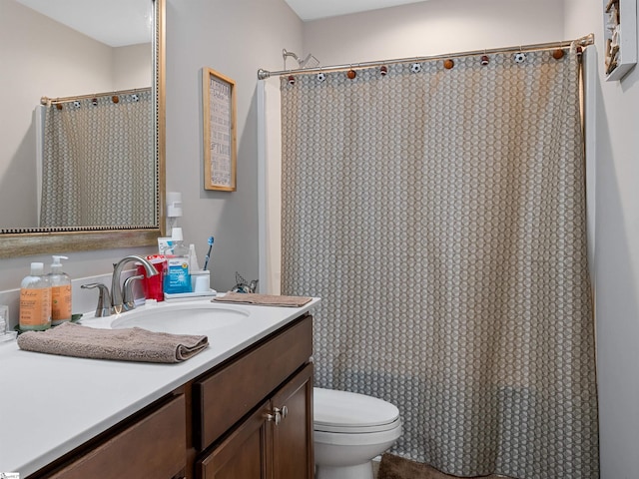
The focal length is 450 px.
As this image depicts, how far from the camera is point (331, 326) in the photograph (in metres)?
2.22

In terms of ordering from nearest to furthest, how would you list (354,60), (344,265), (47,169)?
1. (47,169)
2. (344,265)
3. (354,60)

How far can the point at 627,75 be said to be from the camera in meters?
1.42

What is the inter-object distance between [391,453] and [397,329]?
607mm

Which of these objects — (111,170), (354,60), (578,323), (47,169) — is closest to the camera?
(47,169)

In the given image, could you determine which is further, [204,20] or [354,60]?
[354,60]

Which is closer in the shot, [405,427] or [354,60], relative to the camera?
[405,427]

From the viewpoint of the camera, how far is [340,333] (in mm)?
2209

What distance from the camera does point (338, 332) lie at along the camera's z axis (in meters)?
2.21

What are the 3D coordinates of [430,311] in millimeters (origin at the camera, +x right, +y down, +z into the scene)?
(512, 333, 2074)

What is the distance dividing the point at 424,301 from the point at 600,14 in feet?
4.35

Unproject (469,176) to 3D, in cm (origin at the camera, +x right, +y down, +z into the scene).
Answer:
(67, -28, 200)

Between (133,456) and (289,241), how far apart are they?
1622mm

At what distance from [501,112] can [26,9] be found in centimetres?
174

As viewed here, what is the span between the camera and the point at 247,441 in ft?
3.46

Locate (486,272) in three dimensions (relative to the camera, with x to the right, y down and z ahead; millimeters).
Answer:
(737, 147, 1987)

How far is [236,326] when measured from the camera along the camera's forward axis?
3.77ft

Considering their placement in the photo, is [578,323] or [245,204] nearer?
[578,323]

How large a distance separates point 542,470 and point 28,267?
82.6 inches

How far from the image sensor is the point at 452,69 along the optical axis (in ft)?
6.58

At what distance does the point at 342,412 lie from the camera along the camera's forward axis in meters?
1.79

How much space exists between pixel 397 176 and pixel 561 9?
149 cm

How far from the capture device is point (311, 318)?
4.88 feet
